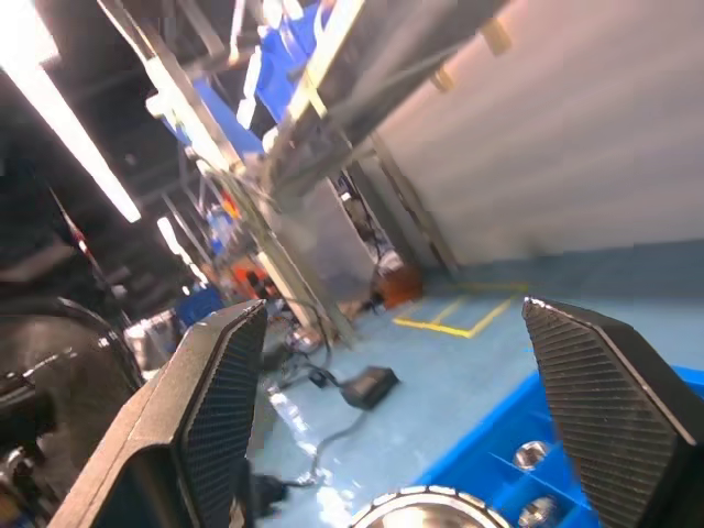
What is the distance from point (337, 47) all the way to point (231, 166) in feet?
1.933

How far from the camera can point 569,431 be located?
8.6 cm

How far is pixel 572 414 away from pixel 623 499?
17 mm

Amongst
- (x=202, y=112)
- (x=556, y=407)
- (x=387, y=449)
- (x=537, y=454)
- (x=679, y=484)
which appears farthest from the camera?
(x=202, y=112)

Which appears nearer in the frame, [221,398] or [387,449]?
[221,398]

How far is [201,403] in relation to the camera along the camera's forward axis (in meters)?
0.065

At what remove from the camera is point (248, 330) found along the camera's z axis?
8.7 centimetres

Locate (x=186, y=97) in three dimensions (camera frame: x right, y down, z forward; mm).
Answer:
(-351, -370, 964)

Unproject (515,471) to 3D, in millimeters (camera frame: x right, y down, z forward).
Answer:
(141, 172, 354)

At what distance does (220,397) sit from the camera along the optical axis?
7.1 cm

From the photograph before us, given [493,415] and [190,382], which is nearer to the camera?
[190,382]

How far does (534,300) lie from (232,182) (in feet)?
3.115

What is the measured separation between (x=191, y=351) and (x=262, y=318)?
0.085ft

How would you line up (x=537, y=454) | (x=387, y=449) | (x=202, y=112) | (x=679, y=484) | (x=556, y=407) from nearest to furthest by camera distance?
(x=679, y=484), (x=556, y=407), (x=537, y=454), (x=387, y=449), (x=202, y=112)

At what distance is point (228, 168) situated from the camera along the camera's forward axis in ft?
3.201

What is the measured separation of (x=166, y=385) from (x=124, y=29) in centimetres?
113.8

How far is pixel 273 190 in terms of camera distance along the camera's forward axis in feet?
3.200

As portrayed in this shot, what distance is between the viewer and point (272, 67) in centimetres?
69.0

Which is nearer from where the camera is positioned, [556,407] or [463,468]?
[556,407]

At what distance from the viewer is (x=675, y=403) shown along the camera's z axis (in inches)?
2.44

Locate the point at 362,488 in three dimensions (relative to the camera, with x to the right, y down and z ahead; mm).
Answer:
(22, 265, 506)

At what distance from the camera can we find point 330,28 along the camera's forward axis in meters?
0.440

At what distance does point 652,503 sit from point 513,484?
0.348m
